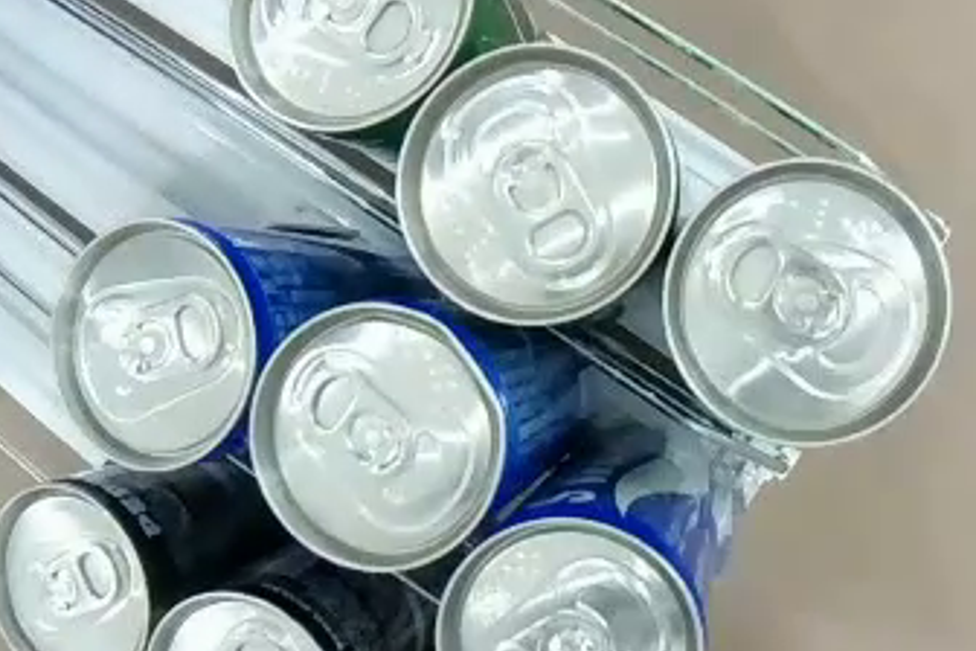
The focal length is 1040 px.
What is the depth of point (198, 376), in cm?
19.6
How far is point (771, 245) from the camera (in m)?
0.18
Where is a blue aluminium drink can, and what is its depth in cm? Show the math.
Pixel: (570, 614)
Opposite edges: (460, 569), (704, 624)
Apparent size = sqrt((704 - 460)**2 + (624 - 569)**2) = 250 px
True size ~ 4.7 cm
Depth = focal length * true size / apparent size = 1040 * 4.7 / 250 = 19.6 cm
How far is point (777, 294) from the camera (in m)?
0.18
